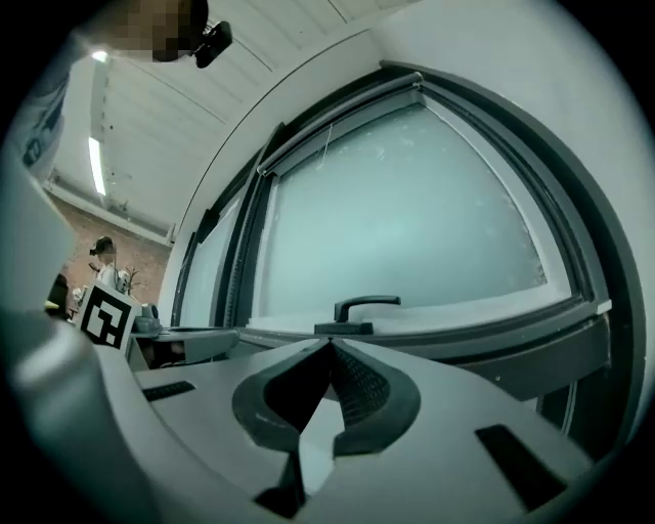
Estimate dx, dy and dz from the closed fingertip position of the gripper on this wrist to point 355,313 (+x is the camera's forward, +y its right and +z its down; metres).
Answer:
(0.179, 0.055, 0.045)

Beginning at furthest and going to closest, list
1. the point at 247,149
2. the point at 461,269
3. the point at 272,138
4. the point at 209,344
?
1. the point at 247,149
2. the point at 272,138
3. the point at 461,269
4. the point at 209,344

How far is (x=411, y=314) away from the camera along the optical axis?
234 millimetres

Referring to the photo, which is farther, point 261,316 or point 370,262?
point 261,316

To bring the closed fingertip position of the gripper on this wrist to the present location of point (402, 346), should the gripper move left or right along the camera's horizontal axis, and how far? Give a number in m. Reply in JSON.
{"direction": "right", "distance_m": 0.100}

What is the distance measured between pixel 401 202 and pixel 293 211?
382 millimetres

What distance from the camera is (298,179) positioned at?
613mm

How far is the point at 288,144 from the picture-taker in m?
0.576

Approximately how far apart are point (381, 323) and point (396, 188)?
0.299 metres

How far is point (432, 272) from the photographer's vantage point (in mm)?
237

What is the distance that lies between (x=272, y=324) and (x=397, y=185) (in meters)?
0.495

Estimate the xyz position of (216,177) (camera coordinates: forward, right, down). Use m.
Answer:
(1.393, -1.298, -0.971)

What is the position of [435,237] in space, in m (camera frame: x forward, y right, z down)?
(0.250, 0.192, -0.046)

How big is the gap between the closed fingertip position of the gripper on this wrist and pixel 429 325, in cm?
19.9

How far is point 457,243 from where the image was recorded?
0.735 ft

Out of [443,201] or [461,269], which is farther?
[443,201]

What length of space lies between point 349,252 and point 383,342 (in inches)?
8.17

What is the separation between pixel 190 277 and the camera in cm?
143.6

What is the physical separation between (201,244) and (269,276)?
6.089 ft

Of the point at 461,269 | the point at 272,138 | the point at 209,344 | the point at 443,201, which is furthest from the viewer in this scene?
the point at 272,138

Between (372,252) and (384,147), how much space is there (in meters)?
0.343

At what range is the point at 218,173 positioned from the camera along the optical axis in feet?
4.426

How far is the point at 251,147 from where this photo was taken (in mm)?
1145

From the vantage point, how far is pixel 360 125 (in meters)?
0.495

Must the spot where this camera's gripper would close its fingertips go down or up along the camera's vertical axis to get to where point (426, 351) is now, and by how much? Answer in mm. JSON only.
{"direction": "down", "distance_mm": 54}

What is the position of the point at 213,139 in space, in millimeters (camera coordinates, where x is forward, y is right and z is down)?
(1153, -1256, -1322)
